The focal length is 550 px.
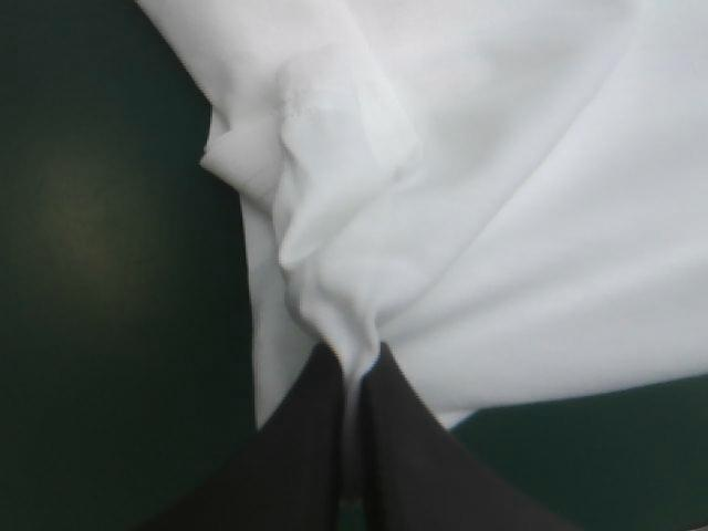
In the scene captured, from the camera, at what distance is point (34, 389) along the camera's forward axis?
0.18 meters

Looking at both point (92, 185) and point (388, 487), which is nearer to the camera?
point (388, 487)

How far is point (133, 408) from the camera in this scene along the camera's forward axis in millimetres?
187

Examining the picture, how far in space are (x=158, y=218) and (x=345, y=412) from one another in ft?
0.32

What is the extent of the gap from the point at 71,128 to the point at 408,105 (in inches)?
3.91

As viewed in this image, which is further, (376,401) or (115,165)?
(115,165)

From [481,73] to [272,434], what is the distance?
0.12 m

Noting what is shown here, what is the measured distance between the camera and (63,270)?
174 millimetres

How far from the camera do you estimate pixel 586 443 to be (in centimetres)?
20.4

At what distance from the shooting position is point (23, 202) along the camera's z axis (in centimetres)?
16.8

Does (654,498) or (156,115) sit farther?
(654,498)

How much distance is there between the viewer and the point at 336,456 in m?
0.09

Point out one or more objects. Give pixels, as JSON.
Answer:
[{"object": "T-shirt", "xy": [465, 221]}]

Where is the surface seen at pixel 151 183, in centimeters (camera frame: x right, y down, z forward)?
(-6.1, -1.7, 16.9)

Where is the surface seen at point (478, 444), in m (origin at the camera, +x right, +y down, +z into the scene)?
(0.047, 0.075, 0.200)

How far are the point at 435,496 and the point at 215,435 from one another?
0.15m

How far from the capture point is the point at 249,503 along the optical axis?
63mm

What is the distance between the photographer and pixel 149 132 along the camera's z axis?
16.5cm
